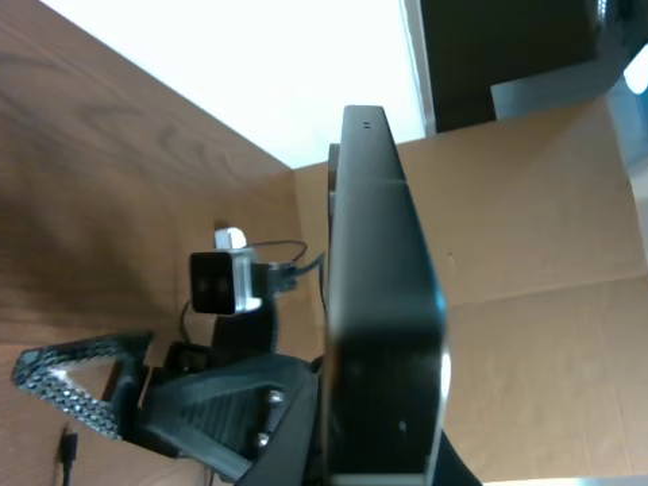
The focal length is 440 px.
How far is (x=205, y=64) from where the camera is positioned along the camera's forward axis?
628mm

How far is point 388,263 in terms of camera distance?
2.52 inches

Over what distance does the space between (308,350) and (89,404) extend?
2.554ft

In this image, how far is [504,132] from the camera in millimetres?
989

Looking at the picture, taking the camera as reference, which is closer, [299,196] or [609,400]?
[609,400]

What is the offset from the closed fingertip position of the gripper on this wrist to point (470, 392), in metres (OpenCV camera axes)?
(0.334, 0.312, 0.896)

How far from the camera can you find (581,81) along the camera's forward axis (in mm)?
968

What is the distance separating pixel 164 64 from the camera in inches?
24.22

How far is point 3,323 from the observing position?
14.68 inches

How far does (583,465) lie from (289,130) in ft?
3.139

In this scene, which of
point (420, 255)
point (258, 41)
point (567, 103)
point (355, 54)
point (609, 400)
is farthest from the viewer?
point (567, 103)

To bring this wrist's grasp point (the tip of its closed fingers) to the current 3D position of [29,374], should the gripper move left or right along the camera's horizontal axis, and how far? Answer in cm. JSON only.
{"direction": "left", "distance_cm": 15.7}

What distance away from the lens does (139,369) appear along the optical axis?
28.7cm

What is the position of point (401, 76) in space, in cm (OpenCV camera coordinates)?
(13.3, -28.4, 74.0)

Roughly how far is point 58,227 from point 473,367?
871mm

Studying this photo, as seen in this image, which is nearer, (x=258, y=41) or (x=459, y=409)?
(x=258, y=41)

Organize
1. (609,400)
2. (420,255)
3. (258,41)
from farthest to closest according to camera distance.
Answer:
(609,400) > (258,41) > (420,255)

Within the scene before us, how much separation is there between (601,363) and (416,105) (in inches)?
26.94

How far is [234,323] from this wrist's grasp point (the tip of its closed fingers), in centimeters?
21.2

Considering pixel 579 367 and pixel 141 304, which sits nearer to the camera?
pixel 141 304

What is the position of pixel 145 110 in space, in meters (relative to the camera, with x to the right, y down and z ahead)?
(-0.239, -0.179, 0.608)

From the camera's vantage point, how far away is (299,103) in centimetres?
79.6

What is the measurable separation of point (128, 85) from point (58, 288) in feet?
0.953

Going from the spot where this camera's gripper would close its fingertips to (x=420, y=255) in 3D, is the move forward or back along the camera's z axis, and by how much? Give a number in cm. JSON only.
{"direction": "back", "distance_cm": 3.0}

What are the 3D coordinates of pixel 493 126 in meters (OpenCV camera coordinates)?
(0.398, -0.274, 0.999)

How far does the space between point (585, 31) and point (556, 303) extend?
55.6 cm

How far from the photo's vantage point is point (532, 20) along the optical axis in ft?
2.361
